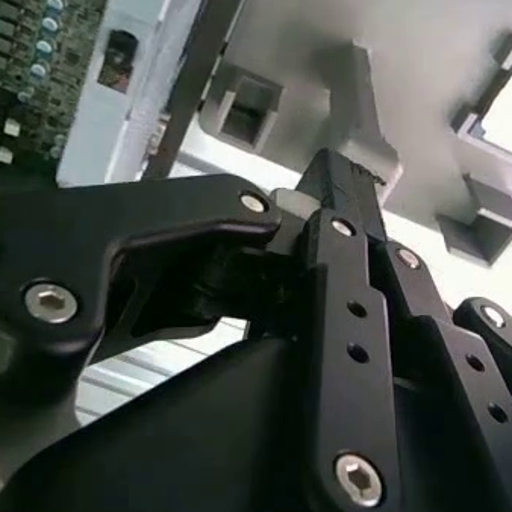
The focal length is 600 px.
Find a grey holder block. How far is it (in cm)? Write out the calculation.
Position in the image: (477, 241)
Endpoints: (457, 255), (500, 191)
Span in pixels = √((500 − 457)² + (255 − 191)²) = 77 px
Actual span ≈ 4.9 cm
Depth = focal length × actual span ÷ span in pixels = 600 × 4.9 ÷ 77 = 38.2 cm
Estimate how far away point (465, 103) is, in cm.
35.9
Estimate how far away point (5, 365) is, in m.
0.07
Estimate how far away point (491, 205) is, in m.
0.36
